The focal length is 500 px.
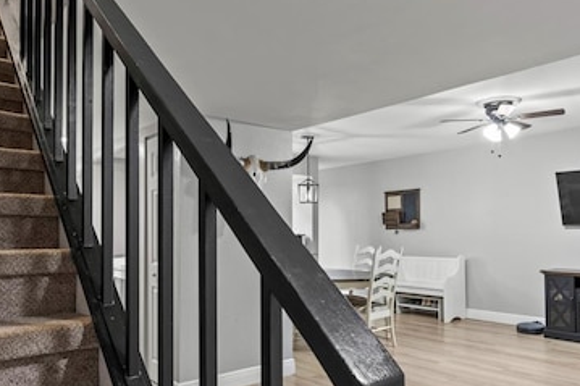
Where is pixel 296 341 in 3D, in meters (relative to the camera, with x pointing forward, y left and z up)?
(5.30, -0.08, -1.59)

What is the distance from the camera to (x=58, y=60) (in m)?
1.97

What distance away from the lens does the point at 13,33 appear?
9.56 ft

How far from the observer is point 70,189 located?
1752mm

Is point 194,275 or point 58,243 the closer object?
point 58,243

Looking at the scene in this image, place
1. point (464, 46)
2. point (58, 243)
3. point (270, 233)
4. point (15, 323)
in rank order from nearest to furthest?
point (270, 233)
point (15, 323)
point (58, 243)
point (464, 46)

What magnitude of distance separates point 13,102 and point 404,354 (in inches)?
151

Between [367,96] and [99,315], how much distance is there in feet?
7.73

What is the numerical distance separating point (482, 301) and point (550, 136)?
2290mm

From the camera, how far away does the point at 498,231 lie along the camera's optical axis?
6329 millimetres

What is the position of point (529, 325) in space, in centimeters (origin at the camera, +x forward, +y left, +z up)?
(552, -282, -155)

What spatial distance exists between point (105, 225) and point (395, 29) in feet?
4.98

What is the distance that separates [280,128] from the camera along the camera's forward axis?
4391mm

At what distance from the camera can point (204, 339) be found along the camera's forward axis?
2.81ft

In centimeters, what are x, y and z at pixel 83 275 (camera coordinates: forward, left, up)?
(152, 59, -24)

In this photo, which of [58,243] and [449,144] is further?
[449,144]

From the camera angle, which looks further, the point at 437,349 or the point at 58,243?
the point at 437,349

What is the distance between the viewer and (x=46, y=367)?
1.34 meters

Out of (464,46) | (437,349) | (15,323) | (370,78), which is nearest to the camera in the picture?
(15,323)

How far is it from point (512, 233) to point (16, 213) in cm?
579

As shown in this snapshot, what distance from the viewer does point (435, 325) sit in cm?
616

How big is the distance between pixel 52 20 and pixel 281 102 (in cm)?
157

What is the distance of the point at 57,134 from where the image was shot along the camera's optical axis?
6.44 ft
